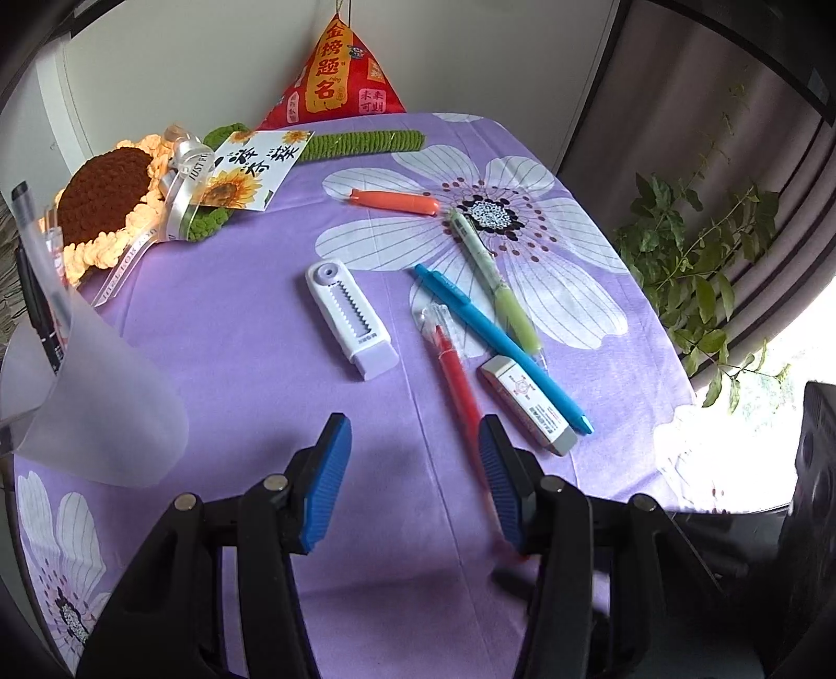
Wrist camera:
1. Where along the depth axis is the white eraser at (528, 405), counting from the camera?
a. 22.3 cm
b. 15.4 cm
b.
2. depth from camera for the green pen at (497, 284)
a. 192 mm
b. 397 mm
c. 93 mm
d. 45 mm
a.
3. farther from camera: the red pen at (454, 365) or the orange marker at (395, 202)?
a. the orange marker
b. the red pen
a.
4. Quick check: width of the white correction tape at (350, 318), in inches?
1.0 in
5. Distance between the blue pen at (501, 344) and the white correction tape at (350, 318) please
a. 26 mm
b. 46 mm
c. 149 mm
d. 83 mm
d.
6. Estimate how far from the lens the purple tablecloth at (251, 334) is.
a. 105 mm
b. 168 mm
b.
